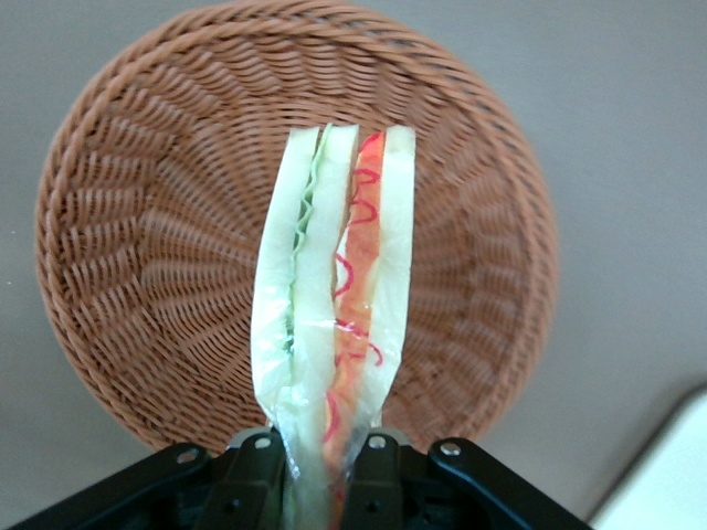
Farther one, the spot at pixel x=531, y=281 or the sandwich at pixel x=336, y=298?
The spot at pixel x=531, y=281

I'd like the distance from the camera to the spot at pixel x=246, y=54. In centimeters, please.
Roughly 22.1 centimeters

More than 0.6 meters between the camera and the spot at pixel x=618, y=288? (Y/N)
N

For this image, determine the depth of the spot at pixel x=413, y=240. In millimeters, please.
Roughly 276 millimeters

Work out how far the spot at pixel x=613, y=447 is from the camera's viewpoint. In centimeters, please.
Roughly 32.6 centimeters

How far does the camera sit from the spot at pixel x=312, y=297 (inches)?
Roughly 5.2 inches

